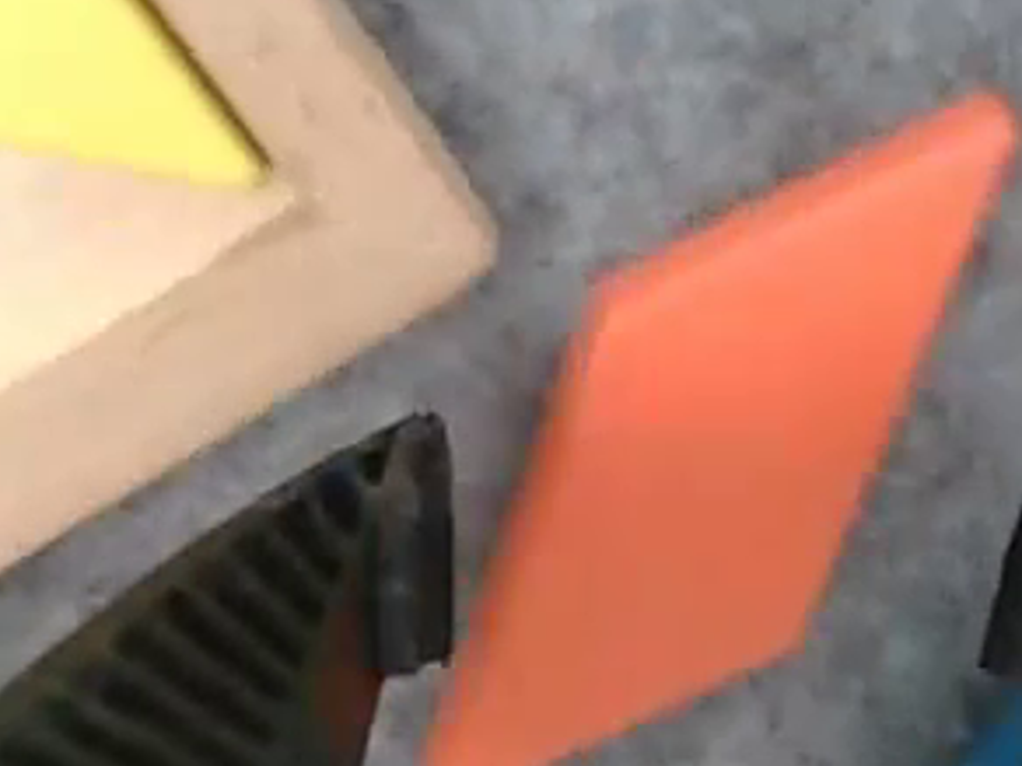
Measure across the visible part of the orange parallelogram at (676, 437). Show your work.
Real size: about 2.7 cm
Edge pixels: (558, 384), (856, 517)
Apparent size = sqrt((856 - 558)^2 + (517 - 384)^2) = 326 px
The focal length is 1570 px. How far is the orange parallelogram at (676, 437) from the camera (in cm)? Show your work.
Distance from the camera = focal length * real size / apparent size = 1570 * 2.7 / 326 = 13.0 cm
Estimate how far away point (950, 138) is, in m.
0.117
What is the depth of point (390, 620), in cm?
11.2
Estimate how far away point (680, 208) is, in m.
0.129
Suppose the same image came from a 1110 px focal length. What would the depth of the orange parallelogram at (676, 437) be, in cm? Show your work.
Distance from the camera = focal length * real size / apparent size = 1110 * 2.7 / 326 = 9.2 cm
